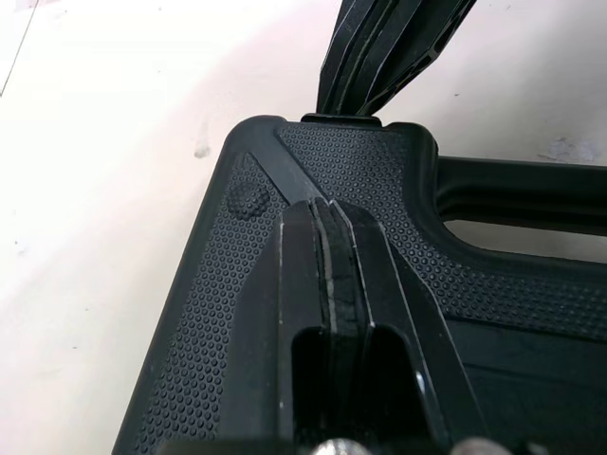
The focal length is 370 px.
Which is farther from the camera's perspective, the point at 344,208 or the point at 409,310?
the point at 344,208

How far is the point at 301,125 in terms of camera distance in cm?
12.4

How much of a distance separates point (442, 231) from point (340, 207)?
0.095ft

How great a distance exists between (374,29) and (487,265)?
0.073m

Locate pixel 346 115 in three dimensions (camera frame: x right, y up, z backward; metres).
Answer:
(0.014, 0.038, -0.127)

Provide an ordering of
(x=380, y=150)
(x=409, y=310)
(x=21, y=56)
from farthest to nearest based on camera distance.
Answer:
(x=21, y=56) → (x=380, y=150) → (x=409, y=310)

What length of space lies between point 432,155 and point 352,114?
1.19 inches

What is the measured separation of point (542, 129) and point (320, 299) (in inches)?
6.51

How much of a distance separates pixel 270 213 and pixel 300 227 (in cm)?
2.9

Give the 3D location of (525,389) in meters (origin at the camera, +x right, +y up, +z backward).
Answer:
(0.046, -0.034, -0.077)

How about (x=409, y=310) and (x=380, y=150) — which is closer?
(x=409, y=310)

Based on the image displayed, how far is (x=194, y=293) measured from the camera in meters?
0.105

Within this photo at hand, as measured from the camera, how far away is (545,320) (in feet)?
0.261

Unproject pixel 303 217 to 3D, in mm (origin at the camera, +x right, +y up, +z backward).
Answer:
(0, 2, -83)

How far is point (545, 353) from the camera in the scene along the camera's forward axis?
0.255ft

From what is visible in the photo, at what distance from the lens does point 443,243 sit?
0.094 m

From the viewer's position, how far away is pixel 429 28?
0.102m

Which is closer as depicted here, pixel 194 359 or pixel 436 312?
pixel 436 312

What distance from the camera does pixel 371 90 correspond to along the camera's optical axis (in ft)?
0.393

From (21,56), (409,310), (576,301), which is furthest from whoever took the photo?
(21,56)

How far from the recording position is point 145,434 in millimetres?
88

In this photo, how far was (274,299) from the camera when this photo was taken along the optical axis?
60 millimetres

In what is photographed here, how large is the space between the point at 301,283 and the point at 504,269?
0.056m
